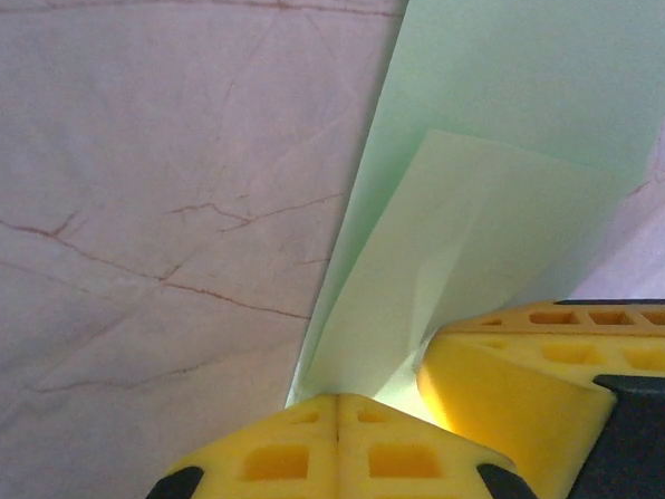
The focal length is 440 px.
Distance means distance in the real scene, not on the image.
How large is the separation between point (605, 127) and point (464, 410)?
78 mm

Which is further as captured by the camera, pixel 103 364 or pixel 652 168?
pixel 652 168

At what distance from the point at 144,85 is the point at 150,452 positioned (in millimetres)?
58

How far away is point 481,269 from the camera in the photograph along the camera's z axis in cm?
10.2

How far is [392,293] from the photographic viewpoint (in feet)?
0.291

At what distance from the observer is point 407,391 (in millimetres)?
106

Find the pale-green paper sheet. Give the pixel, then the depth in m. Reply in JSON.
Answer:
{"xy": [518, 74], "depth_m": 0.084}

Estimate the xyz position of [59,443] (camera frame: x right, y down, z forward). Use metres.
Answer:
(-0.040, 0.028, 0.063)

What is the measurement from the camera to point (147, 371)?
0.066 meters

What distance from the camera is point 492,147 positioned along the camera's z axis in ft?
0.290

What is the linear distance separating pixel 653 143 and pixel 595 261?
0.124ft

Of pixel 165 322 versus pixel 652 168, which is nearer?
pixel 165 322

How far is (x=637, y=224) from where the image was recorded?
0.143 m

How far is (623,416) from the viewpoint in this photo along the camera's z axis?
6.8 cm

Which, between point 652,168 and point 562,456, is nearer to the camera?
point 562,456

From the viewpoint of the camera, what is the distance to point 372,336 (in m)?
0.091

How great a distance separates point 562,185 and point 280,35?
0.083 m

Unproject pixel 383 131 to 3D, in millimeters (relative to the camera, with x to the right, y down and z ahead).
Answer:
(8, -19, 72)
